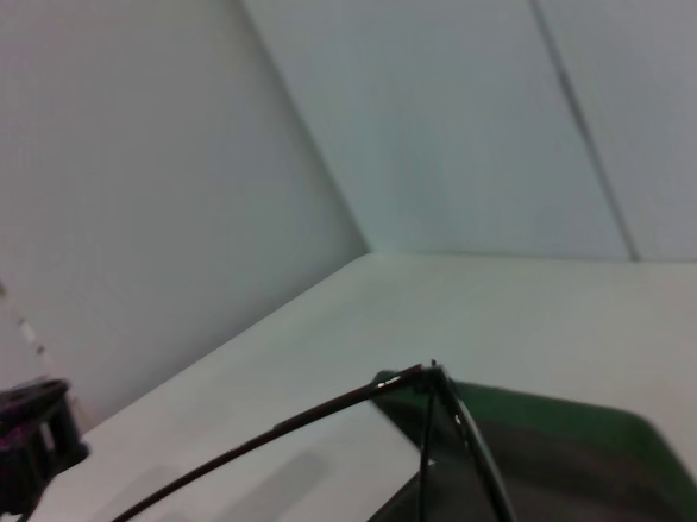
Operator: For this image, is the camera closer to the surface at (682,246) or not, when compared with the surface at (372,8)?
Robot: yes
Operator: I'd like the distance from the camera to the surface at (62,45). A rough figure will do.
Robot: ~72 cm
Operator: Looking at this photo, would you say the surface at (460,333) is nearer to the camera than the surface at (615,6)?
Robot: no
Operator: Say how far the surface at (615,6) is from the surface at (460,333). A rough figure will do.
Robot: ~27 cm
